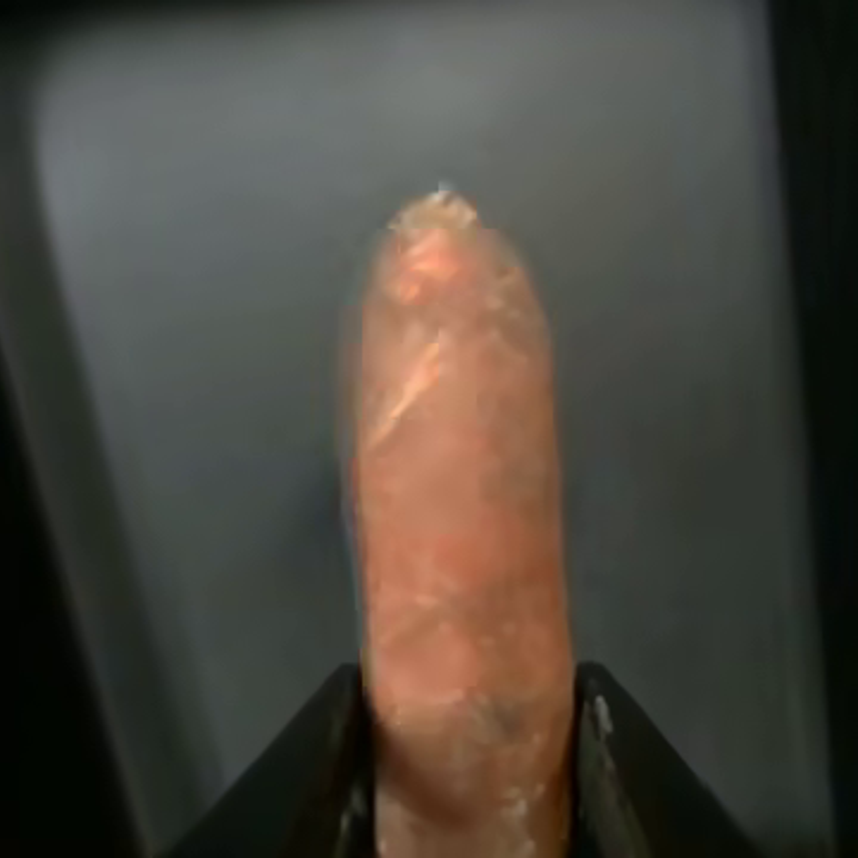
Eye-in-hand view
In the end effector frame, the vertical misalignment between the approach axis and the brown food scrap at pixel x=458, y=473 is 3.4 centimeters up.
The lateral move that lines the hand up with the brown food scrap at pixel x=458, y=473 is 0.1 centimeters to the left.
